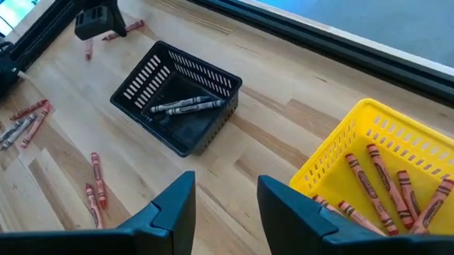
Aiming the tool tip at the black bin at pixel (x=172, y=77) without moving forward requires 69 mm left and 9 mm up.
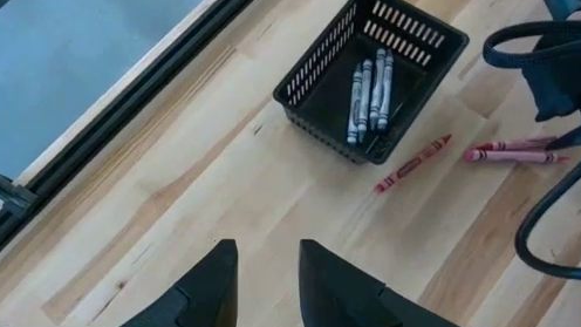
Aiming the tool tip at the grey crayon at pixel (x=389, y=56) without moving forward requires 145 mm right and 55 mm up.
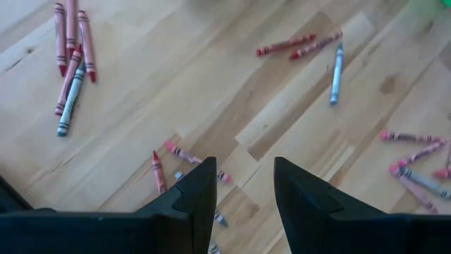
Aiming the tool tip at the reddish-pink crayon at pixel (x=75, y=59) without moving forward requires 197 mm left and 41 mm up.
